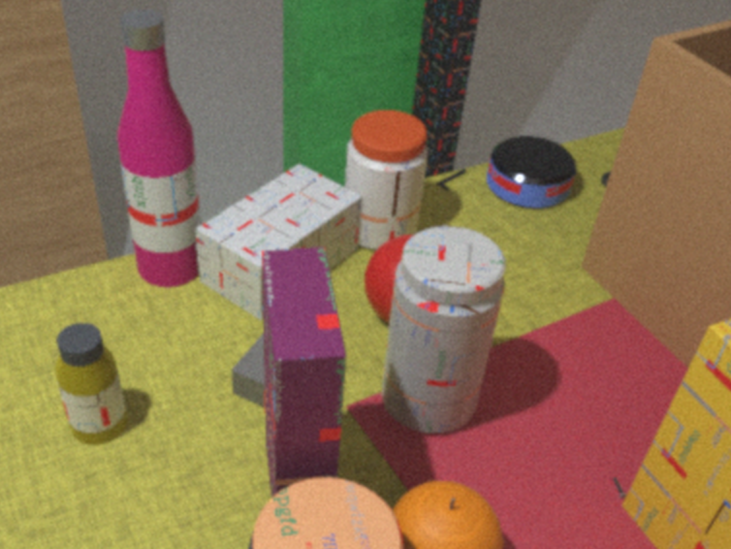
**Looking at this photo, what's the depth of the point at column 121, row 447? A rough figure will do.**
25 in

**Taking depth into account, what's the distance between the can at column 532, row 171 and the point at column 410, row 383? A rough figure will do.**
13 in

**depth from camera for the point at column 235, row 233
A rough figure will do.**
29 in

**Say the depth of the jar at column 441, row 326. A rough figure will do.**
23 in

